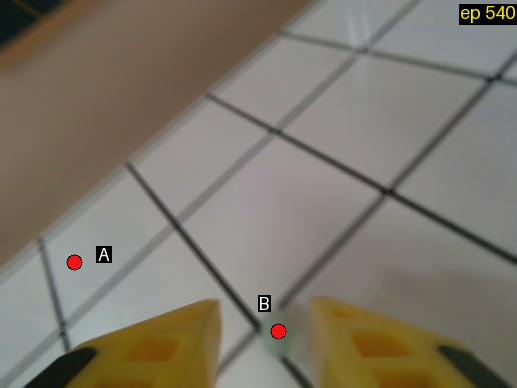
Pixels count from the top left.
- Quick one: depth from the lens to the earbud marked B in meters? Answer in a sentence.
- The distance from the camera to the earbud marked B is 0.155 m.
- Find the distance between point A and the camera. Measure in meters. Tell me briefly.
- Point A appears at a camera distance of 0.244 m.
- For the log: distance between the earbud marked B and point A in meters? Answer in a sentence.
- The estimated distance from point A to the earbud marked B is 0.177 m.
